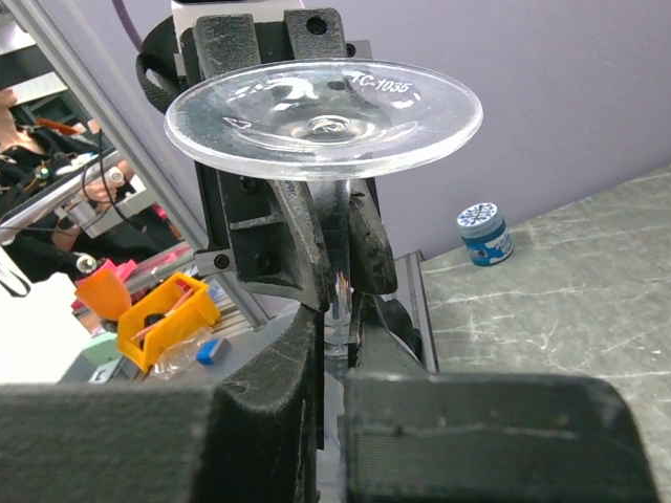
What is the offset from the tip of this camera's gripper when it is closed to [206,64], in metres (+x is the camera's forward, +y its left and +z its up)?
(0.012, 0.049, 0.083)

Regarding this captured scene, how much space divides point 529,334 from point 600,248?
0.533 ft

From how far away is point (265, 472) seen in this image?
0.164 ft

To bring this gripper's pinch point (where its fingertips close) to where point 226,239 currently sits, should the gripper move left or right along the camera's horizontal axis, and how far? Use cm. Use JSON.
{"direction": "left", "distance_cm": 4.8}

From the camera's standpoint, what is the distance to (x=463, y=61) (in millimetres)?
605

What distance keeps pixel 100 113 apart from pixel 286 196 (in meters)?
0.623

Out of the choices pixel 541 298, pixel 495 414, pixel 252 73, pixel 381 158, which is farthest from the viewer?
pixel 541 298

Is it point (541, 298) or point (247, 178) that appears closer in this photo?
point (247, 178)

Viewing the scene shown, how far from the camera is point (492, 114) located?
2.086 feet

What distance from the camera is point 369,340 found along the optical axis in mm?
100

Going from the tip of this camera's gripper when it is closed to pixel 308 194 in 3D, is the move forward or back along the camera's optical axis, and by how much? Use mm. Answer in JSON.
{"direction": "back", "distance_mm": 26}

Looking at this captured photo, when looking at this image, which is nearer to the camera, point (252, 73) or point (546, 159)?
point (252, 73)

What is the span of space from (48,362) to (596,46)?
128.01 inches

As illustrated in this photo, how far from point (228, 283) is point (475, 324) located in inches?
16.33

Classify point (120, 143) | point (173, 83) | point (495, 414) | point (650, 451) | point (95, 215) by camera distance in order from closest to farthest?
point (495, 414) < point (173, 83) < point (650, 451) < point (120, 143) < point (95, 215)

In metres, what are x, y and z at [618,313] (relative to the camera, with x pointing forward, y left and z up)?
(0.465, -0.302, -0.067)

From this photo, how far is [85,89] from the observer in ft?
2.048

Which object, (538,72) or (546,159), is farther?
(546,159)

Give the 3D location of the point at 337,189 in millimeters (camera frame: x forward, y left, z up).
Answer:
(123, -1, 17)

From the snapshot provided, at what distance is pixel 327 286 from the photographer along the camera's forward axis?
0.113 metres

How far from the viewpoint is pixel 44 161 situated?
1316mm

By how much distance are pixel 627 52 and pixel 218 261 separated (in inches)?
25.61

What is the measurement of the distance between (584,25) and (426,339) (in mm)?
459

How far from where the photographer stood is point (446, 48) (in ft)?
1.965

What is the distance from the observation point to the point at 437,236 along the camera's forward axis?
2.412ft

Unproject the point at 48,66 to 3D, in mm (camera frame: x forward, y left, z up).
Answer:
(800, 488, 316)

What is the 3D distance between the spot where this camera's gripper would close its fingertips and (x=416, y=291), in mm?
535
